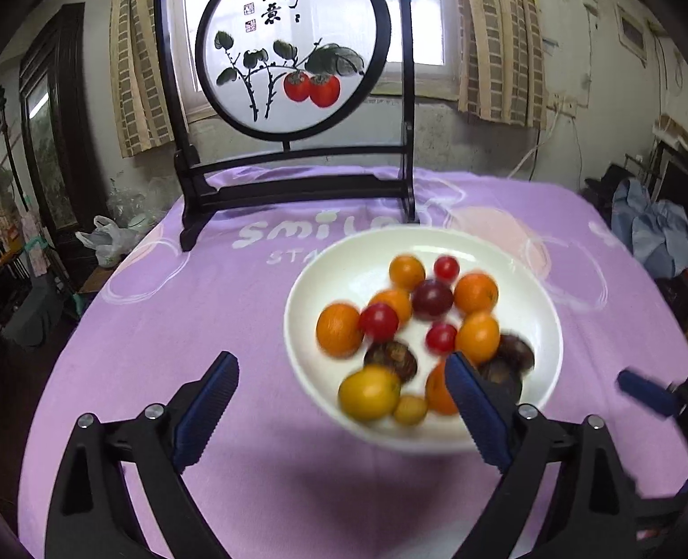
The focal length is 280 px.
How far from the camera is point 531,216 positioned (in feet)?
1.22

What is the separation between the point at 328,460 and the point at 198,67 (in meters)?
0.53

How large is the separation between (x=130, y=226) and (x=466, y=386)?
136.2 cm

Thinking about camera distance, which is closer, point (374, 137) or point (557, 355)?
point (557, 355)

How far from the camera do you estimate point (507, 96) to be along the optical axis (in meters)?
0.58

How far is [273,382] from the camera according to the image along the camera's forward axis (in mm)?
217

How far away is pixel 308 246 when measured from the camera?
34.5 cm

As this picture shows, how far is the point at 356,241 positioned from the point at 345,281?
52 mm

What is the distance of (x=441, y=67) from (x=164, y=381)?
3.774ft

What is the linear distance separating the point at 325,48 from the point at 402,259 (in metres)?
0.27

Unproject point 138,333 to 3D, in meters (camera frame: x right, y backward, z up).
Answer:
(-0.240, -0.250, -0.063)

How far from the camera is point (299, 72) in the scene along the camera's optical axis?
0.890 ft

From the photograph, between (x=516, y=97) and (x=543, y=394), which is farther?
(x=516, y=97)

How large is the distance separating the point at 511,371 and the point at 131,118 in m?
1.17

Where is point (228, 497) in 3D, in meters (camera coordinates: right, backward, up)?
(-0.084, -0.140, -0.160)

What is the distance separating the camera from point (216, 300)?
0.29 m

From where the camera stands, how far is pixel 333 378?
208 millimetres

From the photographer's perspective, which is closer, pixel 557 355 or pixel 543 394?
pixel 543 394

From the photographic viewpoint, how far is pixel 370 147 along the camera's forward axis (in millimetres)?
346

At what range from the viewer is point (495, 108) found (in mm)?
604

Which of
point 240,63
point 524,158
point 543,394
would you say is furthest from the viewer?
point 524,158

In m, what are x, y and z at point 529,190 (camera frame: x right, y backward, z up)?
(0.372, -0.436, 0.178)

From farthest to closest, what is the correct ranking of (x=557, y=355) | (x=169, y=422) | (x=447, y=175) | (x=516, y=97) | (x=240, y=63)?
(x=516, y=97) > (x=447, y=175) > (x=240, y=63) > (x=557, y=355) > (x=169, y=422)
